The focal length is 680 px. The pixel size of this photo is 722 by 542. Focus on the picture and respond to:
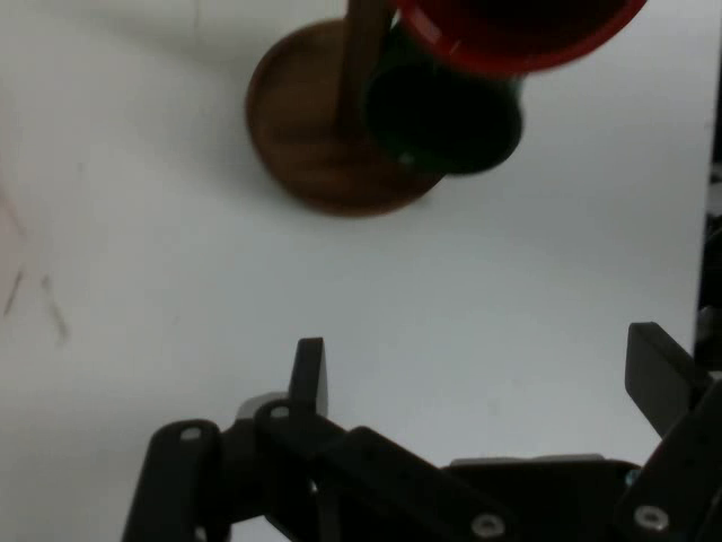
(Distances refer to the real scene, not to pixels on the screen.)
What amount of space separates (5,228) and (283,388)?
19.0 cm

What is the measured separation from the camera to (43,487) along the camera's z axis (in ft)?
1.188

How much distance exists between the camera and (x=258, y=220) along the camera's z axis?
42.8 centimetres

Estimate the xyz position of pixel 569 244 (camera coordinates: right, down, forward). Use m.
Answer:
(0.137, -0.017, 0.451)

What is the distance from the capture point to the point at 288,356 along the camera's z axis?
40.2 cm

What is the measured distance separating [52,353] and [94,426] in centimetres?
4.8

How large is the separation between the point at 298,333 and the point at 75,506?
14.9 cm

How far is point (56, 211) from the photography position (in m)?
0.414

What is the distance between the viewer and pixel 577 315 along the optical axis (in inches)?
17.12

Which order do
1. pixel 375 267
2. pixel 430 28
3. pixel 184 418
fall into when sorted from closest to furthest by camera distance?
1. pixel 430 28
2. pixel 184 418
3. pixel 375 267

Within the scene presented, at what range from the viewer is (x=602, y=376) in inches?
16.67

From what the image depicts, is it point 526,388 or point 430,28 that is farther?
point 526,388

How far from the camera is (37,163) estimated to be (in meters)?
0.422

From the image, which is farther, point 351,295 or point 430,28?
point 351,295

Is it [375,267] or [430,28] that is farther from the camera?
[375,267]

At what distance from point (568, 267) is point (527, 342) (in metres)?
0.060

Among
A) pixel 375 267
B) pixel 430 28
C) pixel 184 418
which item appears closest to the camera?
pixel 430 28

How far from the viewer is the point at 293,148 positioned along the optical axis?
0.432 meters

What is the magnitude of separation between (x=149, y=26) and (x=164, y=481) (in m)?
0.418

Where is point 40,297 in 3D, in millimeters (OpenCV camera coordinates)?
(-184, 16, 395)

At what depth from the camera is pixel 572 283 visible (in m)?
0.442

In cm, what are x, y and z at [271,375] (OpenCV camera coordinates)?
(-5.3, 6.1, 39.7)

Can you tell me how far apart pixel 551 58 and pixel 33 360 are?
31.2 cm
